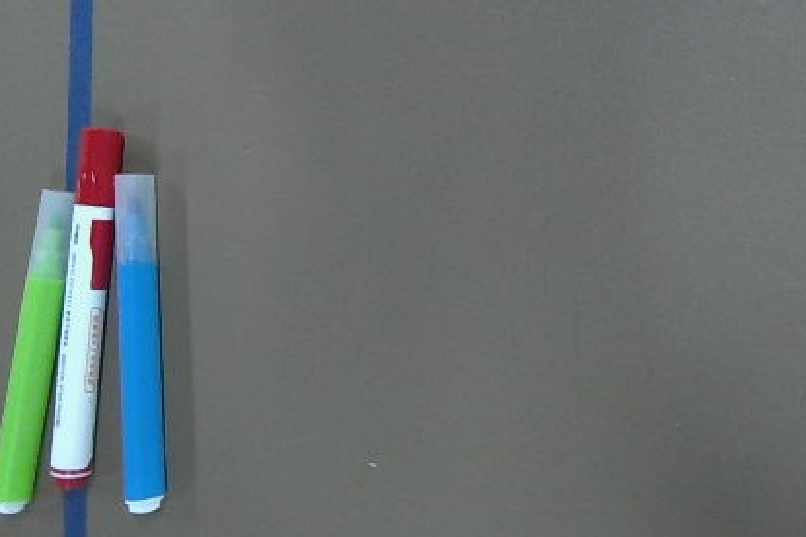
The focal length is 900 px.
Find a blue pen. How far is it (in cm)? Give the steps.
Location: (135, 189)
Edges: (133, 175), (146, 512)
Size in pixels = sqrt((146 - 133)^2 + (512 - 175)^2) = 337 px
True size ≈ 13.2 cm
Depth = focal length * true size / size in pixels = 900 * 13.2 / 337 = 35.3 cm
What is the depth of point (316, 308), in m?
0.350
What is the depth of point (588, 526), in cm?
33.0
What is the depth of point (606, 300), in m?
0.329
